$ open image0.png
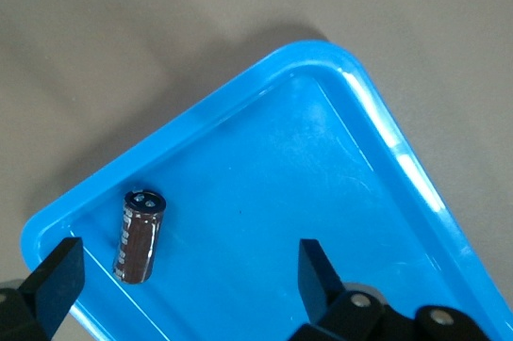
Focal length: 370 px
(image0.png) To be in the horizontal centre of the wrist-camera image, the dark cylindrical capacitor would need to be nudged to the right.
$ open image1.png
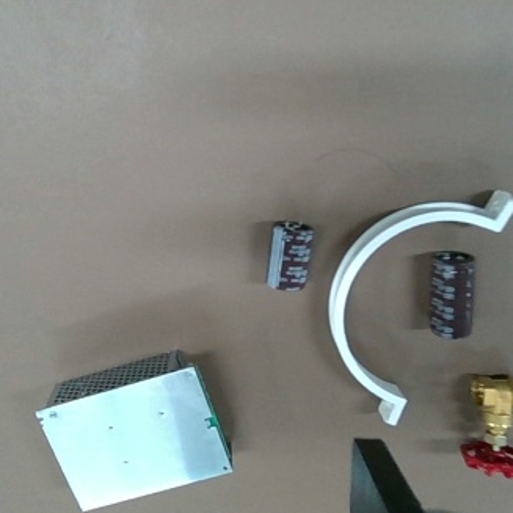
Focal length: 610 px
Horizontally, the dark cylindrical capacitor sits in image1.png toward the right.
